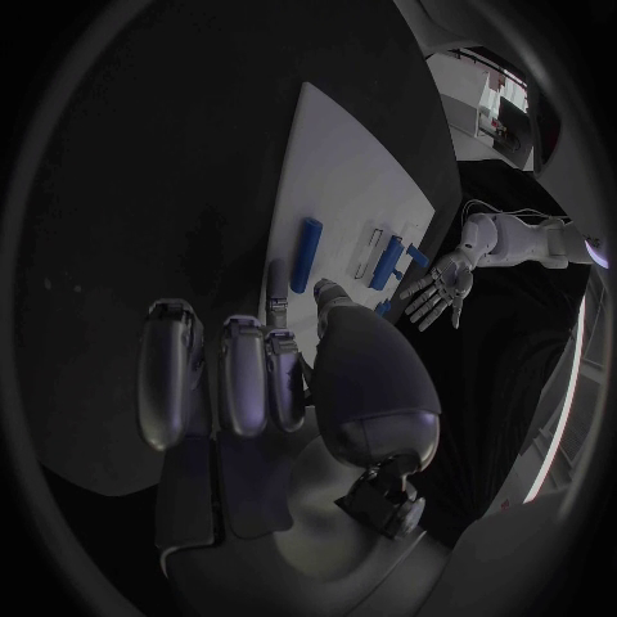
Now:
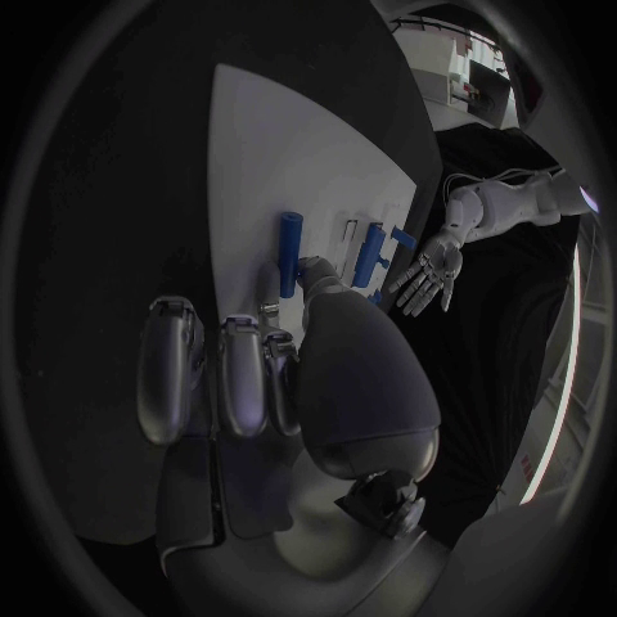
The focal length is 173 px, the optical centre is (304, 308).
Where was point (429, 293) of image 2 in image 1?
[437, 309]
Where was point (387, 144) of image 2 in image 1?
[413, 168]
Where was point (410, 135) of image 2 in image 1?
[434, 163]
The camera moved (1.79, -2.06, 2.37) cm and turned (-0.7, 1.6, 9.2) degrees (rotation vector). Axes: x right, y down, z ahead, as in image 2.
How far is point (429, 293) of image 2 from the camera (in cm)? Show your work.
Same point in image 1: (437, 309)
Lens distortion: too large to triangulate
Depth ≈ 30.4 cm
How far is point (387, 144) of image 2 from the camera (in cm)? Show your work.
Same point in image 1: (413, 168)
Lens distortion: too large to triangulate
Depth ≈ 12.7 cm
